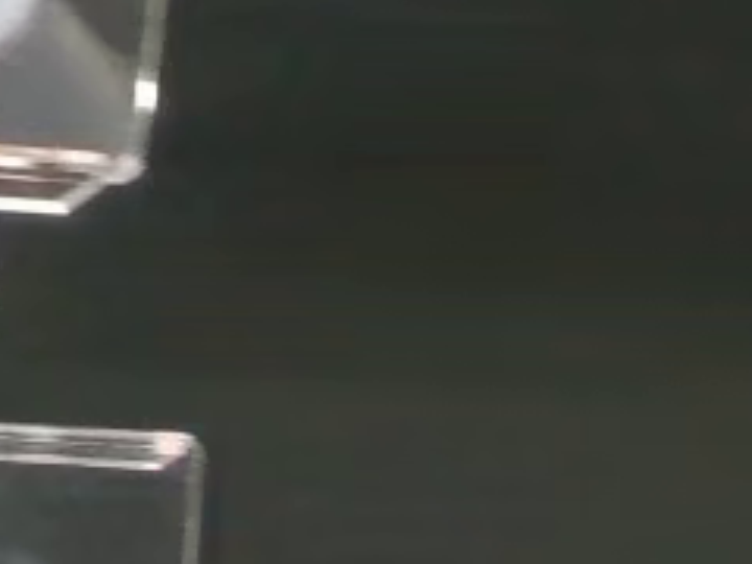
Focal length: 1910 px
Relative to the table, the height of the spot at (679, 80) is 0 inches.
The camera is 15 inches above the table.
